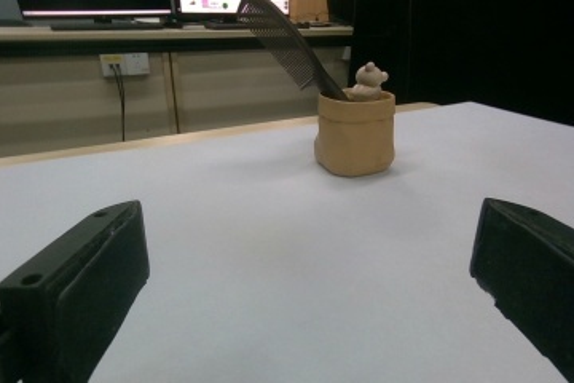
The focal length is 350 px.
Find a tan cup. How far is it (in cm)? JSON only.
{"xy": [354, 138], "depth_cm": 33.4}
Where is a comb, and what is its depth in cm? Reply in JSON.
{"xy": [292, 55], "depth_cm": 34.0}
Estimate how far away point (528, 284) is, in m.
0.07
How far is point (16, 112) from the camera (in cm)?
122.7
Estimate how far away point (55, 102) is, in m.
1.27
